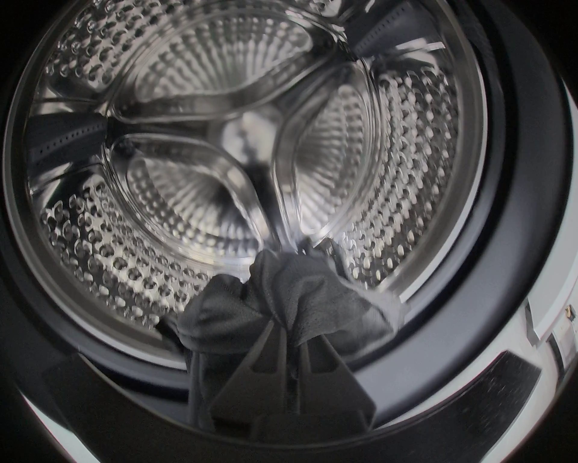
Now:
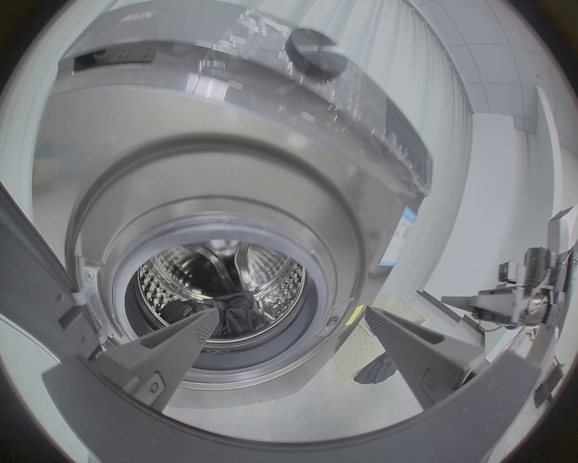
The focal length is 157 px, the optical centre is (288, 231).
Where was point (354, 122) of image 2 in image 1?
out of view
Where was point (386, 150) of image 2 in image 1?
out of view
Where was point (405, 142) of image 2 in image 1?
out of view
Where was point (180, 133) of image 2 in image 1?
out of view
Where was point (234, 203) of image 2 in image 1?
out of view
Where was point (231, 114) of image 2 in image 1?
out of view
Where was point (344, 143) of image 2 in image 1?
out of view
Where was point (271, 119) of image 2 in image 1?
out of view
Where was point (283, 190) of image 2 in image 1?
out of view
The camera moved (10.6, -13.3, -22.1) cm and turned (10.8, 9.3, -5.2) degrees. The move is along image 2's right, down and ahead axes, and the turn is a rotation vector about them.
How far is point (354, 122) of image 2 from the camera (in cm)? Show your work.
Same point in image 1: out of view, so can't triangulate
Depth: about 13.7 cm
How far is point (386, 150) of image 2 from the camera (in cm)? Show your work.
Same point in image 1: out of view, so can't triangulate
Depth: about 16.5 cm
